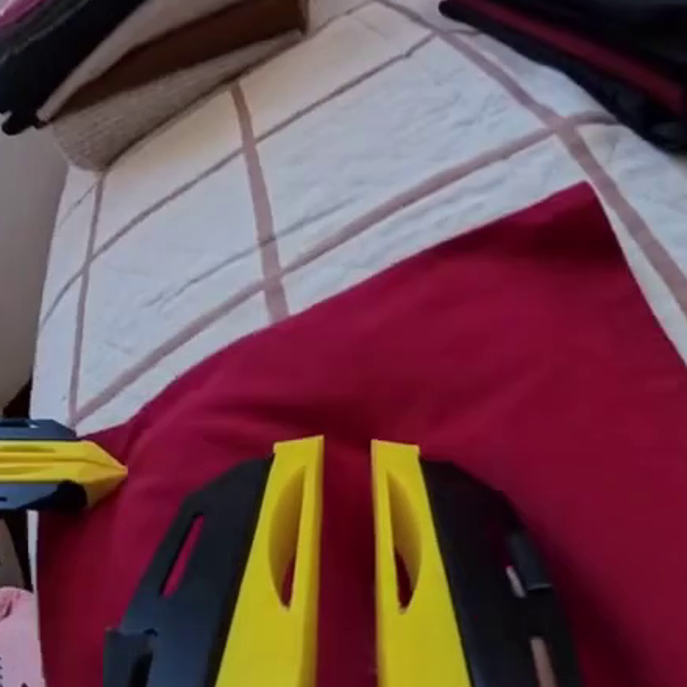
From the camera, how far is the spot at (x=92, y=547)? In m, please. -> 0.219
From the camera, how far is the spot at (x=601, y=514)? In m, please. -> 0.135
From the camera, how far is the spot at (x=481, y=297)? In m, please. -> 0.204
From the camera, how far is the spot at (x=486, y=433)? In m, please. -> 0.167
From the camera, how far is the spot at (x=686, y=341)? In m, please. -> 0.164
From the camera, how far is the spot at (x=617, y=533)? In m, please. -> 0.129
